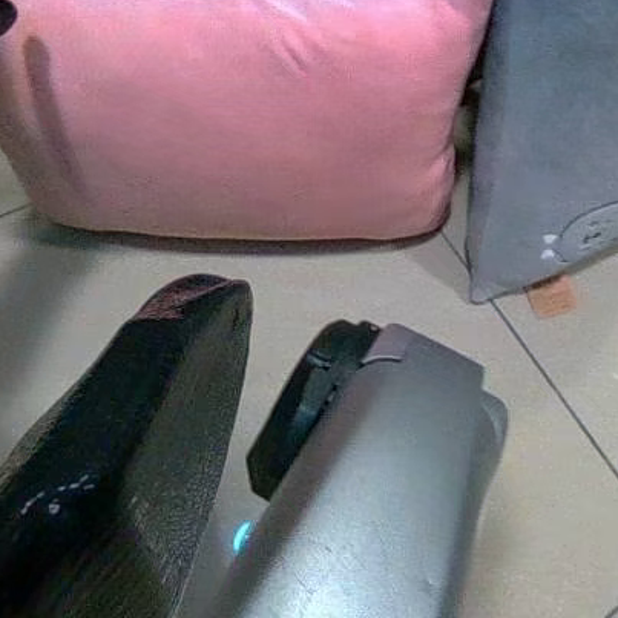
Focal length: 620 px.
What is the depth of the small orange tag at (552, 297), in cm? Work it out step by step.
Actual size ≈ 4.5 cm
Opposite edges: (530, 305), (573, 291)
Size in pixels = sqrt((573 - 530)^2 + (305 - 291)^2) = 45 px
Depth = focal length * actual size / size in pixels = 620 * 4.5 / 45 = 62.0 cm
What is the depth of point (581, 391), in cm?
55.8
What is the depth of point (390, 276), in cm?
57.2
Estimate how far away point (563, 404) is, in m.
0.550
